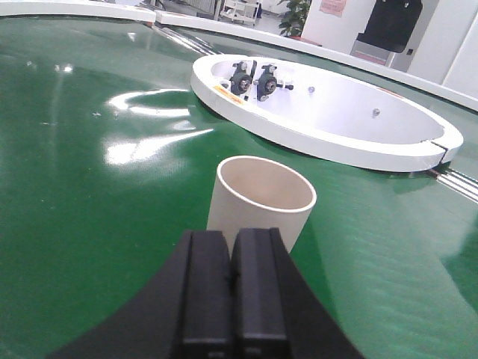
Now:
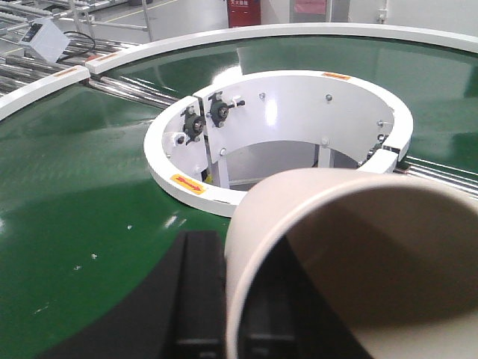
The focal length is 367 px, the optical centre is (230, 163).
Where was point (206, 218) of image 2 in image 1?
[236, 130]
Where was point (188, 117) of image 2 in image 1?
[238, 72]
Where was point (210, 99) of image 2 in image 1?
[263, 68]
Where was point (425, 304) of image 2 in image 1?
out of view
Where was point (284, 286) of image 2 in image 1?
on the gripper
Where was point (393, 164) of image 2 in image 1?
[436, 159]
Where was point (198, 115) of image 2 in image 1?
[247, 74]
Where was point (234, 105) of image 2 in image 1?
[282, 86]
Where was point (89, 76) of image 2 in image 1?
[153, 21]
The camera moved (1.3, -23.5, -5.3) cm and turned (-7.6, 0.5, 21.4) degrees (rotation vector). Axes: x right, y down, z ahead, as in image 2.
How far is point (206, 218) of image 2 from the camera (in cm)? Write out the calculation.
In image 1: (236, 130)
Lens distortion: small
Corrected for the turn = (236, 130) rotated by (7.6, -0.5, -21.4) degrees = (211, 82)
Parallax in y = 82 − 218 = -136 px
Pixels from centre = 82 − 163 = -81 px
Depth = (focal length × move down − pixels from centre × move ahead) ÷ parallax = (367 × (-23.5) − (-81) × (-5.3)) ÷ (-136) = (-8624.5 − 429.3) ÷ (-136) = -9053.8 ÷ (-136) = 66.6 cm
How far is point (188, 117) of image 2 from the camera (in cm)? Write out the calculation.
In image 1: (238, 72)
Lens distortion: small
Corrected for the turn = (238, 72) rotated by (7.6, -0.5, -21.4) degrees = (191, 24)
Parallax in y = 24 − 117 = -93 px
Pixels from centre = 24 − 163 = -139 px
Depth = (focal length × move down − pixels from centre × move ahead) ÷ parallax = (367 × (-23.5) − (-139) × (-5.3)) ÷ (-93) = (-8624.5 − 736.7) ÷ (-93) = -9361.2 ÷ (-93) = 100.7 cm
